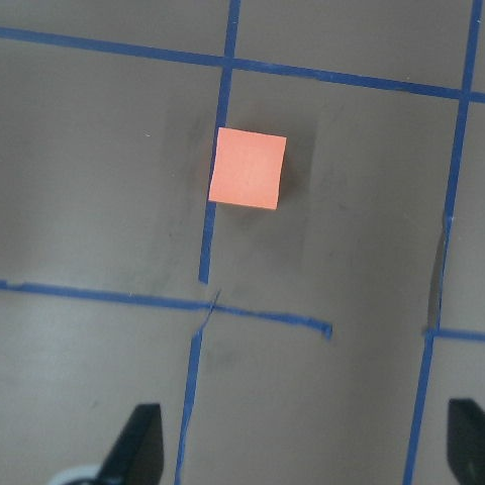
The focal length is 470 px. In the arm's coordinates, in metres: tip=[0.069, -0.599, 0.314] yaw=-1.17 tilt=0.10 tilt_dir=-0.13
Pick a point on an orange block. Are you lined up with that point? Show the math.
Orange block: pixel (246, 179)
Where the gripper would land: (263, 293)
Offset right in the image ≈ -0.016 m
Offset up in the image ≈ 0.107 m
Image right, in the arm's axes = (cos(yaw), sin(yaw)) = (cos(-1.17), sin(-1.17)) = (0.390, -0.921)
Image up, in the arm's axes = (-sin(yaw), cos(yaw)) = (0.921, 0.390)
Move = offset right · image right + offset up · image up = -0.016 · (0.390, -0.921) + 0.107 · (0.921, 0.390) = (0.092, 0.056) m
Goal = tip + move = (0.069, -0.599) + (0.092, 0.056) = (0.161, -0.543) m
Length of the move = √(0.092² + 0.056²) = 0.108 m
Lined up (within 0.02 m)? 0.108 ≥ 0.02, so no
